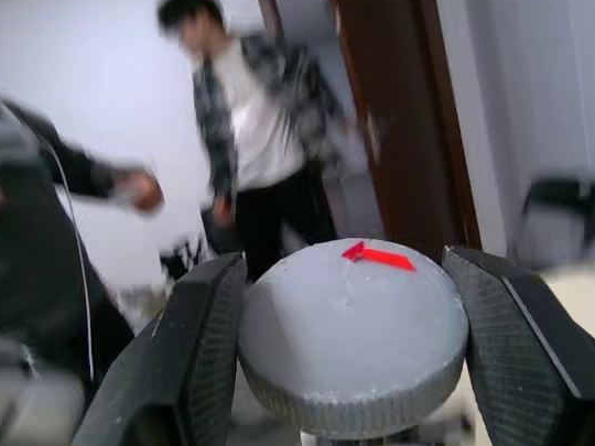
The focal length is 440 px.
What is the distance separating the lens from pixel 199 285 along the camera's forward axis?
0.255 ft

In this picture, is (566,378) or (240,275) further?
(240,275)

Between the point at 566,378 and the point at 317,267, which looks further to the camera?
the point at 317,267

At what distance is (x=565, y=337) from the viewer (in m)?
0.062

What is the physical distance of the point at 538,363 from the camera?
0.061m

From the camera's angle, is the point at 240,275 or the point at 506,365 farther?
the point at 240,275

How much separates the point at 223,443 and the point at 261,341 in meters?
0.019

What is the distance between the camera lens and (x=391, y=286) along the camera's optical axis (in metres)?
0.093

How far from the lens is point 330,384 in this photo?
7.6 centimetres

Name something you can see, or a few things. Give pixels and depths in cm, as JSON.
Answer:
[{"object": "round grey lid", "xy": [353, 336], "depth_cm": 8.4}]

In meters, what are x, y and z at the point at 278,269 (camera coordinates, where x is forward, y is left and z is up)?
(0.104, 0.005, -0.011)

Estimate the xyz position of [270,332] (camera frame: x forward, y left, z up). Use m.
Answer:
(0.087, 0.005, -0.022)

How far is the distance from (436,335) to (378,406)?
0.061 feet

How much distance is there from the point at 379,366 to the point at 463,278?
2.9cm

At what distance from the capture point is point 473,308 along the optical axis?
86mm

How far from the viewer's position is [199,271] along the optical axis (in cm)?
8.8

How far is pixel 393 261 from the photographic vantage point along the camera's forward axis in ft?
0.329

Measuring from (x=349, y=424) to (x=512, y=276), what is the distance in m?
0.039
